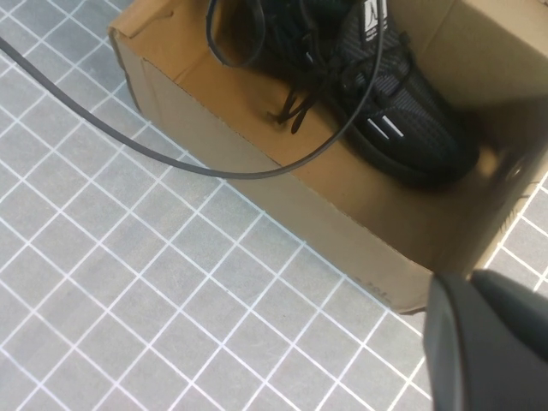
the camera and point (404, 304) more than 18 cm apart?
Yes

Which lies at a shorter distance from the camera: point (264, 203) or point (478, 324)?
point (478, 324)

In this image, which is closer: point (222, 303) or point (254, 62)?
point (222, 303)

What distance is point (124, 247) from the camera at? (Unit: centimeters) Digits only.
46.7

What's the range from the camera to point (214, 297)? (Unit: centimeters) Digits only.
45.8

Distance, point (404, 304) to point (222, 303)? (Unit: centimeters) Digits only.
15.6

